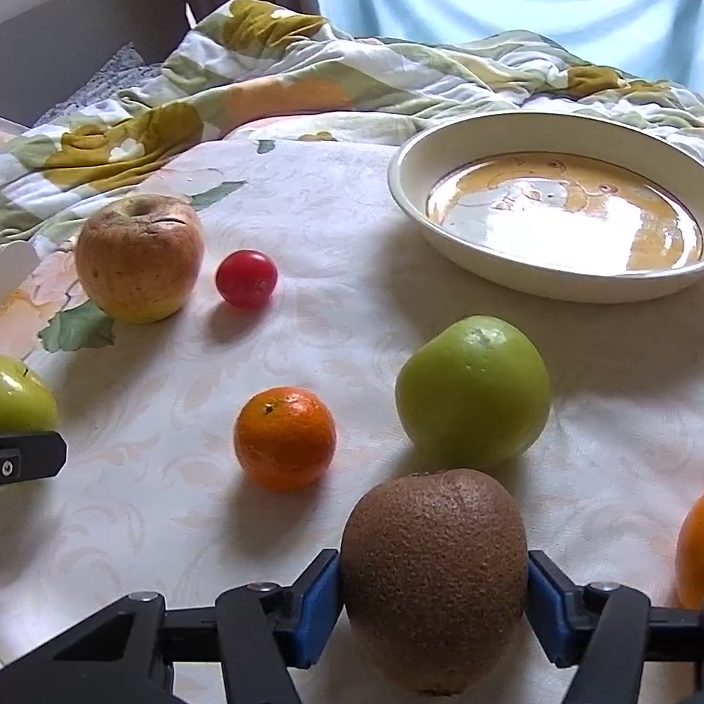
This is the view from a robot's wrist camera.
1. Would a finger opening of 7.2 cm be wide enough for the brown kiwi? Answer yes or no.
yes
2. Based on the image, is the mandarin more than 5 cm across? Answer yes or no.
no
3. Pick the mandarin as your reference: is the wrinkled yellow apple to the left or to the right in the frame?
left
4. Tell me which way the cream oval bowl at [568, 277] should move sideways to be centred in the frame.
left
